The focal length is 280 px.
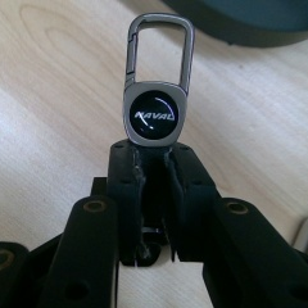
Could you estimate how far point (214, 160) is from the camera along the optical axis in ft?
0.60

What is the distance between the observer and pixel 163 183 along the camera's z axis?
0.293 ft

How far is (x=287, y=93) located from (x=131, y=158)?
13.8 centimetres

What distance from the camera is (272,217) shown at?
7.42 inches

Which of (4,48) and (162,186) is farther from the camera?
(4,48)

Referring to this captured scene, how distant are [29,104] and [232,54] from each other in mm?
130

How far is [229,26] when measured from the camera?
6.04 inches

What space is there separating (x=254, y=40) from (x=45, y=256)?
158 mm

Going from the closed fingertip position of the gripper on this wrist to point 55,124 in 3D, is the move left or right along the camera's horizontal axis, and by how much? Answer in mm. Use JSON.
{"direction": "left", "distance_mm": 60}

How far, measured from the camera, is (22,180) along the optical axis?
6.76 inches

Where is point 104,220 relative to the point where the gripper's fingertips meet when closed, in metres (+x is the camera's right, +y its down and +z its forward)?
(-0.009, 0.009, -0.049)

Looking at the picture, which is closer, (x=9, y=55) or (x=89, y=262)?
(x=89, y=262)

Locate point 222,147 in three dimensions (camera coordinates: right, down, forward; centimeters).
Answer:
(4.3, -0.4, 18.1)

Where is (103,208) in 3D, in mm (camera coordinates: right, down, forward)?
(-13, 13, 68)

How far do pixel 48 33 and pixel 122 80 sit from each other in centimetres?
5.4

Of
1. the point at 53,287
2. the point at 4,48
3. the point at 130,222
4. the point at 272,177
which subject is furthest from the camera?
the point at 272,177

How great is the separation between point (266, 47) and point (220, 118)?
5.0 centimetres

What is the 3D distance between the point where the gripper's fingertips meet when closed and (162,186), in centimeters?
2.4

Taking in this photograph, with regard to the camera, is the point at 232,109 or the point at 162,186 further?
the point at 232,109

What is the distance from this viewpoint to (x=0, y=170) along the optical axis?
0.17 metres

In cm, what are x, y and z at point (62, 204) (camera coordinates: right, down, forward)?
(-5.9, 3.3, 17.5)

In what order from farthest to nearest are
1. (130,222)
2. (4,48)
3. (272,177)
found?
(272,177)
(4,48)
(130,222)

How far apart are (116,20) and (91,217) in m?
0.14

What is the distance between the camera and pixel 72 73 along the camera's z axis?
170 millimetres

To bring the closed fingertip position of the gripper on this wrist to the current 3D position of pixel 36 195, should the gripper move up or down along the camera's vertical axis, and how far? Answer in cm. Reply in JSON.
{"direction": "down", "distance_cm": 2.0}

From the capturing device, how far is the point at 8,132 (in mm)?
169

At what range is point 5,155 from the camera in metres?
0.17
